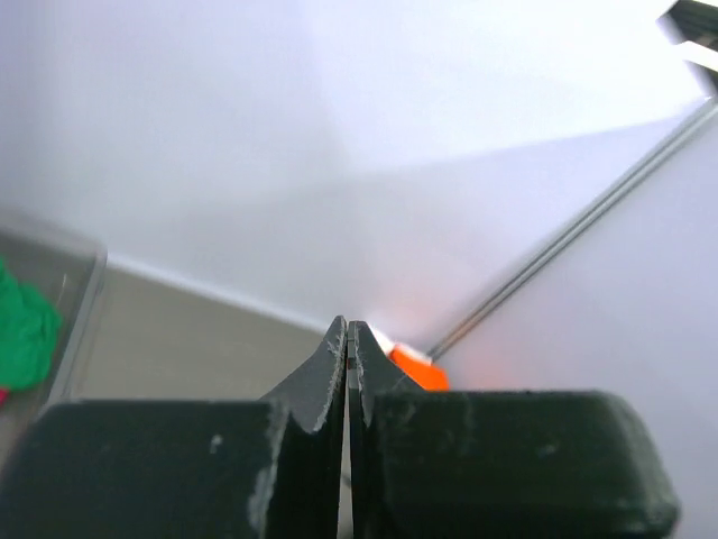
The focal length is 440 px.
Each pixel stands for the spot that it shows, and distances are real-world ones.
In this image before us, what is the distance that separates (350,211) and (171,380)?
45.9 cm

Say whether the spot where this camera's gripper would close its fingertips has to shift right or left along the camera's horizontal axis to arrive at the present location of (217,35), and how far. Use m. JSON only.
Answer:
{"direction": "left", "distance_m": 0.205}

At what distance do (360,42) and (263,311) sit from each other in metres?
0.607

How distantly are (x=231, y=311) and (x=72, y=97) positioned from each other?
490 millimetres

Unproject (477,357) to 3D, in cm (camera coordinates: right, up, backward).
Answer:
(31.4, -23.0, -118.0)

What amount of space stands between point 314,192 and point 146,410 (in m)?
0.839

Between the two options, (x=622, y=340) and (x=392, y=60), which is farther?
(x=622, y=340)

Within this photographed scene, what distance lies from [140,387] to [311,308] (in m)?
0.441

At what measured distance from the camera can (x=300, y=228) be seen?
90.2cm

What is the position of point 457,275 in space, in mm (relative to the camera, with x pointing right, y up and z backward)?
(243, -9, -1103)

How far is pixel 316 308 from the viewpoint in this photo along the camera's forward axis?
1.072 m

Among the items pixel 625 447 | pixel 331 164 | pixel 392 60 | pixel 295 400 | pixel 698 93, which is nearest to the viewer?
pixel 625 447

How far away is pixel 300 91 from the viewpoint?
2.348 feet

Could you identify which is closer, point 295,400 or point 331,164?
point 295,400

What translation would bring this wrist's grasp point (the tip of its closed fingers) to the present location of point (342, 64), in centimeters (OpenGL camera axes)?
(-2.4, 35.0, -55.2)

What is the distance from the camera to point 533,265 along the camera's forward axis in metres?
1.116

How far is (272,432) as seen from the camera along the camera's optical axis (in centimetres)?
3.3

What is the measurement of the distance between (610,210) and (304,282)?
0.722m

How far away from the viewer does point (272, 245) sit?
91.6 cm

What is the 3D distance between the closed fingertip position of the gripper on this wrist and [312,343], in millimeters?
924

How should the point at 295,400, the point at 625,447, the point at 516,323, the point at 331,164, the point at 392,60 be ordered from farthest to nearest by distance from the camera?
the point at 516,323, the point at 331,164, the point at 392,60, the point at 295,400, the point at 625,447

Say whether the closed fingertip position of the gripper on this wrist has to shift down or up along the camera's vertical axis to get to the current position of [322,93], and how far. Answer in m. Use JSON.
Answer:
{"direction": "up", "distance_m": 0.313}

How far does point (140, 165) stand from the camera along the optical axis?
741 millimetres

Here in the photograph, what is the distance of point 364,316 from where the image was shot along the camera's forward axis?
3.666ft

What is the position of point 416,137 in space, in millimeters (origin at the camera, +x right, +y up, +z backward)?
(105, 250, -819)

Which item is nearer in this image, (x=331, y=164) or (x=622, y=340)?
(x=331, y=164)

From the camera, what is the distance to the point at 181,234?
0.849 m
